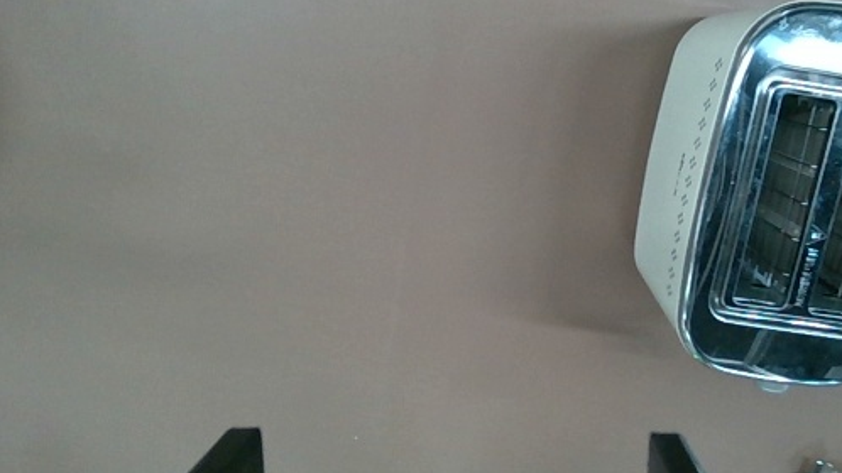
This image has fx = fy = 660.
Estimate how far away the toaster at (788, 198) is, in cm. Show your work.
Physical size: about 24.5 cm
Edge pixels: (741, 374), (841, 4)
Size in the image = sqrt((841 - 741)^2 + (374 - 4)^2) = 383 px
Distance = focal length * physical size / size in the image = 660 * 24.5 / 383 = 42.2 cm
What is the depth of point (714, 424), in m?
0.652
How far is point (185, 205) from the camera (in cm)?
59.7
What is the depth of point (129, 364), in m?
0.634
